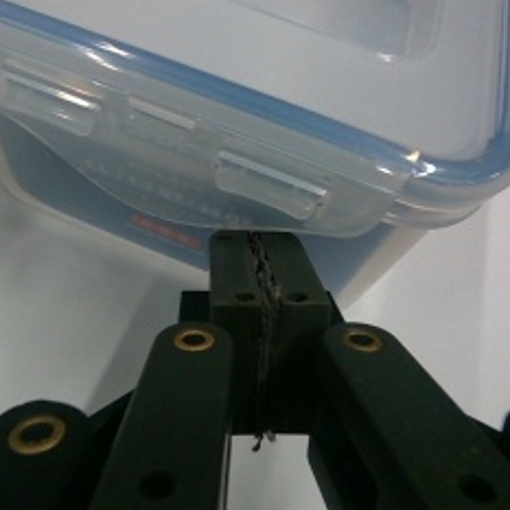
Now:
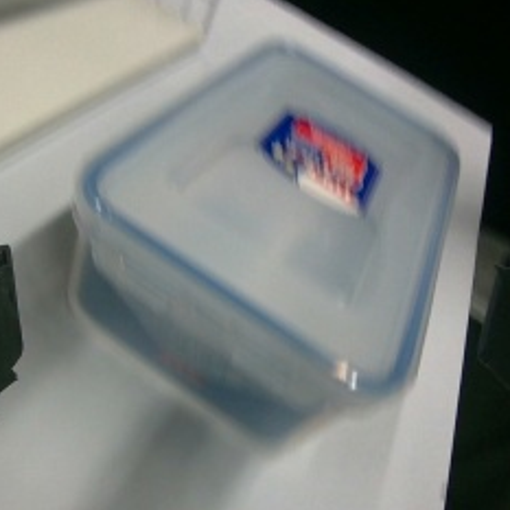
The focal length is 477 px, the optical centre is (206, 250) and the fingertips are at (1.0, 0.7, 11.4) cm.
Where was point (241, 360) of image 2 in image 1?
[234, 176]
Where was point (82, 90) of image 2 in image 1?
out of view
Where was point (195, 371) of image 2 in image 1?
[184, 223]
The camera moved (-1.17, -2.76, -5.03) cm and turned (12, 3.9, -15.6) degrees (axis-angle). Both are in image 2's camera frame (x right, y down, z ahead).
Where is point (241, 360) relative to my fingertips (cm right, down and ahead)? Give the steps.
In image 1: (234, 176)
Lens distortion: small
With the camera's turn undone = (234, 176) rotated by (-12, -3.9, 15.6) degrees = (207, 281)
Disparity in y = 281 - 360 = -79 px
Pixels from centre = 281 - 250 = 31 px
Depth = (focal length * move down - pixels from centre * move ahead) / disparity = (477 * (-2.76) - 31 * (-5.03)) / (-79) = (-1316.52 - (-155.93)) / (-79) = -1160.59 / (-79) = 14.7 cm
Right of the camera = (x - centre x) * depth / focal length = (241 - 206) * 14.7 / 477 = 1.1 cm
Down from the camera = (y - centre y) * depth / focal length = (360 - 250) * 14.7 / 477 = 3.4 cm
Offset = (right, down, depth) - fingertips = (1.1, 3.4, 14.7) - (1.0, 0.7, 11.4) = (0.1, 2.7, 3.3) cm
Would the fingertips close on that exact spot? no
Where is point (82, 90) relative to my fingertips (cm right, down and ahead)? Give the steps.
In image 1: out of view, so can't triangulate
Depth by eye ~ 27.0 cm
Right of the camera = (x - centre x) * depth / focal length = (82 - 206) * 27.0 / 477 = -7.0 cm
Down from the camera = (y - centre y) * depth / focal length = (90 - 250) * 27.0 / 477 = -9.1 cm
Offset = (right, down, depth) - fingertips = (-7.0, -9.1, 27.0) - (1.0, 0.7, 11.4) = (-8.0, -9.8, 15.6) cm
Would the fingertips close on that exact spot? no
